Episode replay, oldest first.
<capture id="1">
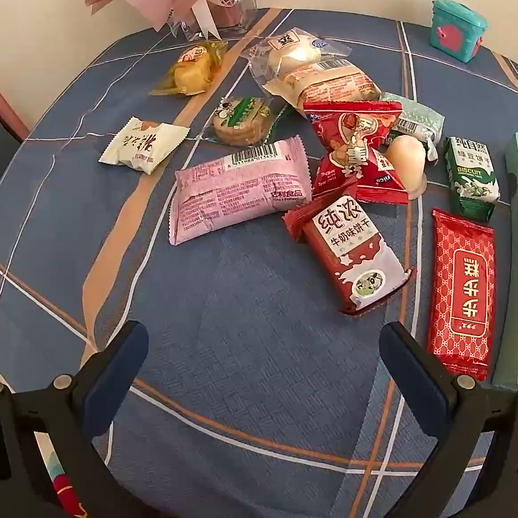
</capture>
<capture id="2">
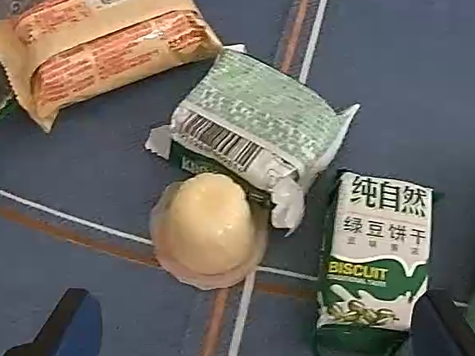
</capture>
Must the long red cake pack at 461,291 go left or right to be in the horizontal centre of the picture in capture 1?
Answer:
Left.
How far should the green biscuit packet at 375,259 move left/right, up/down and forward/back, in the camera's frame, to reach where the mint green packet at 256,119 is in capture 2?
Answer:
1.8 inches left / 2.1 inches up / 0.7 inches forward.
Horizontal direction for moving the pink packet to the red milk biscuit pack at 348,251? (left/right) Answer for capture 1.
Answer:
Right.
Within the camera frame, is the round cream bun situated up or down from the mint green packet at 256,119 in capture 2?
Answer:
Down.
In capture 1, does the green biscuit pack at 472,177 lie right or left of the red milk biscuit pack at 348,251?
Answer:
Right.
